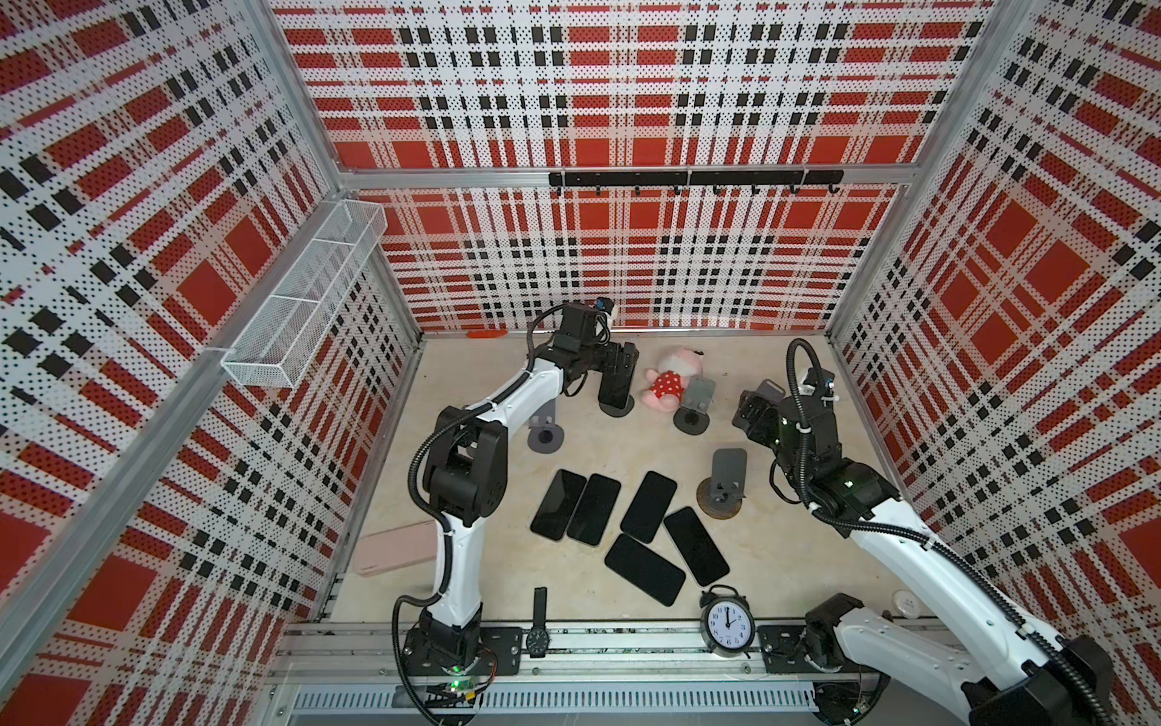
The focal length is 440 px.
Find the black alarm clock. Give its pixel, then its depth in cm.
(727, 619), 75.5 cm
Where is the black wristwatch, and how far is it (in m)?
(537, 639), 0.757 m
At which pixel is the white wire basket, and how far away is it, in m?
(279, 339), 0.707 m
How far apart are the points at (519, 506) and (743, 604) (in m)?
0.461
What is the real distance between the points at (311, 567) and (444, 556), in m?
0.454
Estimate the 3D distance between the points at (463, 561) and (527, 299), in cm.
76.7
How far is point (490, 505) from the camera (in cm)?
57.1
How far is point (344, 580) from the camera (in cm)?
83.3
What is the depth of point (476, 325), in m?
1.274
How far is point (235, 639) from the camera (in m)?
0.671
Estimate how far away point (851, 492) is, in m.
0.528
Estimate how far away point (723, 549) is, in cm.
87.1
